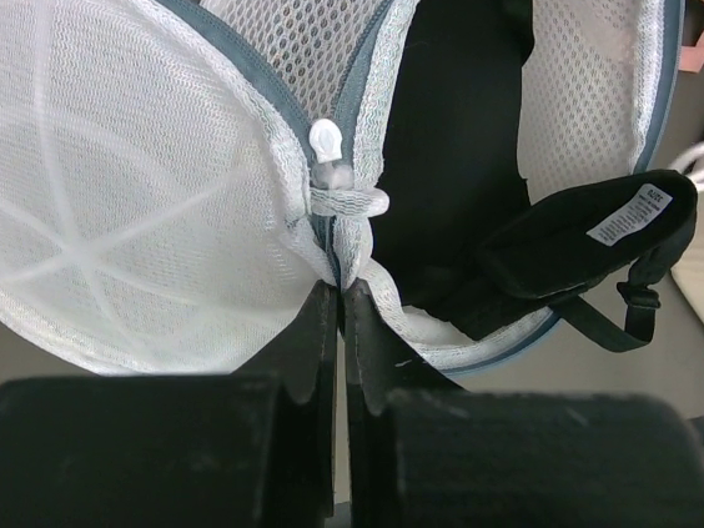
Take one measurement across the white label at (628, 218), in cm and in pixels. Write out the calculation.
Actual size ≈ 2.9 cm
Edge pixels: (601, 242), (662, 191)
Size in pixels = √((662 - 601)² + (242 - 191)²) = 80 px
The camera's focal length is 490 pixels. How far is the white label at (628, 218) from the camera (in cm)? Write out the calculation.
Depth = focal length × actual size / size in pixels = 490 × 2.9 / 80 = 17.8 cm
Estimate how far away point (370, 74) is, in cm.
12.0
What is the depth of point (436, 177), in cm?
20.1
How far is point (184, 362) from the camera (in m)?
0.167
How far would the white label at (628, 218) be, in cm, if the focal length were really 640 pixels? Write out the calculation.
Depth = focal length × actual size / size in pixels = 640 × 2.9 / 80 = 23.2 cm
